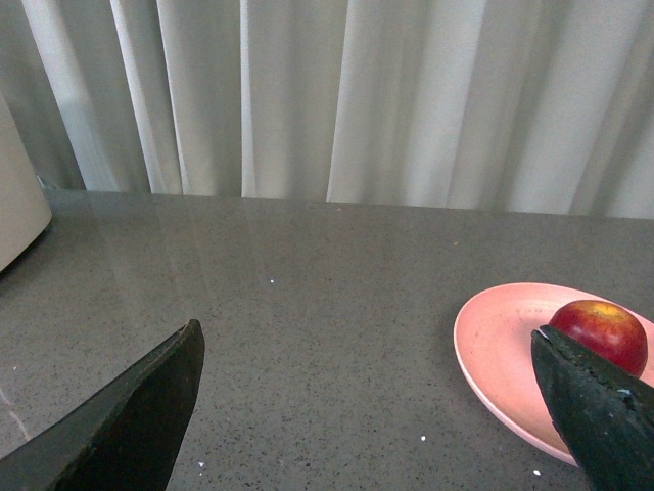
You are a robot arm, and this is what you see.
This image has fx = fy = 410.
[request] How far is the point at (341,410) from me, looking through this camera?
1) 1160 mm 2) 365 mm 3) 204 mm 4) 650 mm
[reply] 2) 365 mm
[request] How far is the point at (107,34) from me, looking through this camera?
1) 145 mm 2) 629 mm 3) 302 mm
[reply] 2) 629 mm
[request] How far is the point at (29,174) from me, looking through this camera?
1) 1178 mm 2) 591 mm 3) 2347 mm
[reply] 2) 591 mm
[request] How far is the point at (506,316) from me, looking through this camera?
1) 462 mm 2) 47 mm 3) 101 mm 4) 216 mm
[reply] 1) 462 mm
